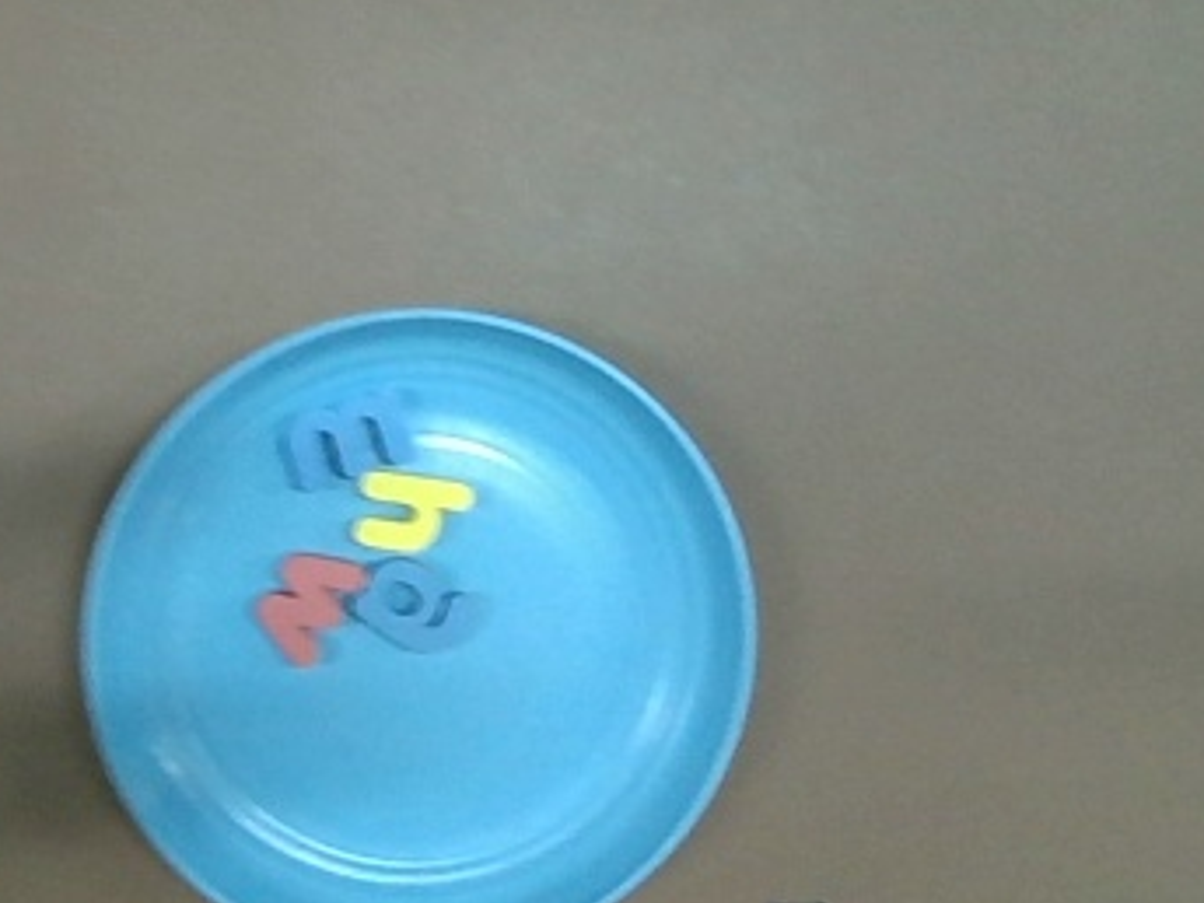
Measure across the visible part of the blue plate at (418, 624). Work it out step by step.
Real span ≈ 19.8 cm
Opposite edges: (82, 638), (754, 638)
Span in pixels = 754 - 82 = 672 px
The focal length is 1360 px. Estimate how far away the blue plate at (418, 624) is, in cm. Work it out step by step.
Depth = focal length * real span / span in pixels = 1360 * 19.8 / 672 = 40.1 cm
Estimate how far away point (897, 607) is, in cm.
43.3
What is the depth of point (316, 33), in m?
0.405
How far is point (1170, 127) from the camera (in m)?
0.426
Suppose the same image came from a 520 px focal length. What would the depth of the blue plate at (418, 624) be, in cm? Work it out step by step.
Depth = focal length * real span / span in pixels = 520 * 19.8 / 672 = 15.3 cm
